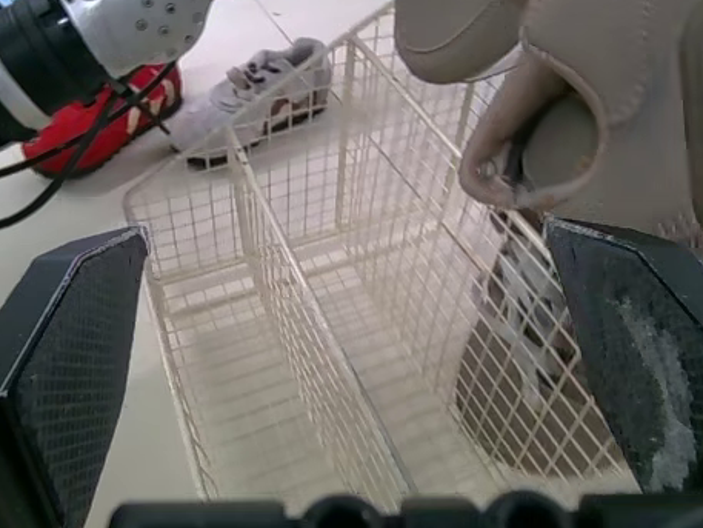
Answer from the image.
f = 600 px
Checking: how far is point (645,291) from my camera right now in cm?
Around 7.8 cm.
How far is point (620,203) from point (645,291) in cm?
Around 9.0 cm.
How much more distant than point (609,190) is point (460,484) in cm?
Around 18.5 cm.
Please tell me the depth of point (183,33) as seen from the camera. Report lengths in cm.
Around 28.6 cm.
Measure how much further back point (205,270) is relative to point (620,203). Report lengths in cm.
Around 27.2 cm.
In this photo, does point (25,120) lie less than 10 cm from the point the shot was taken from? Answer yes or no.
No.
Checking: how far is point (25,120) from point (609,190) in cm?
Around 26.3 cm.
